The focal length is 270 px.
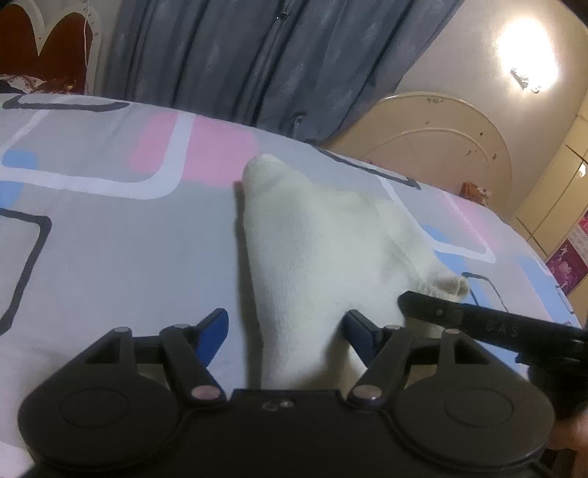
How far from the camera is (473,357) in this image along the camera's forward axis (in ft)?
0.240

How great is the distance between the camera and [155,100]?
0.920 meters

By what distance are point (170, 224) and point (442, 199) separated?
21.02 inches

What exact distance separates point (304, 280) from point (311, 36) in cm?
113.9

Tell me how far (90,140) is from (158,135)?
85 millimetres

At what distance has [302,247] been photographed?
0.163m

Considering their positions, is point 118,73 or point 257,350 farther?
point 118,73

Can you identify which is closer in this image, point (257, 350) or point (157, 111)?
point (257, 350)

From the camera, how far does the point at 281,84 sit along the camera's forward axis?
0.995m

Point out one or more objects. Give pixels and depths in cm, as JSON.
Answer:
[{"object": "cream knit garment", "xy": [312, 249], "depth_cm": 16.3}, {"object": "cream rounded footboard", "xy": [440, 139], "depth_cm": 134.0}, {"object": "patterned bedsheet", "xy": [111, 257], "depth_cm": 14.9}]

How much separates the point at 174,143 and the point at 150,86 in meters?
0.914

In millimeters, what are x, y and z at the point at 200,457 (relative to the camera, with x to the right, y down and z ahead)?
(-17, 39, 39)

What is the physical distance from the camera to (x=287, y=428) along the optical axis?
1.92 inches

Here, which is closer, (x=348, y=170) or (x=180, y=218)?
(x=180, y=218)

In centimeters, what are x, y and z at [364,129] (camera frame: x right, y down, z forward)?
(37.1, -59.6, 125.3)

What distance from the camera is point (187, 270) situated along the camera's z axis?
0.551ft

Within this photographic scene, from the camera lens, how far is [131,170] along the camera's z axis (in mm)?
217

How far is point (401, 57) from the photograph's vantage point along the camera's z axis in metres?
0.917
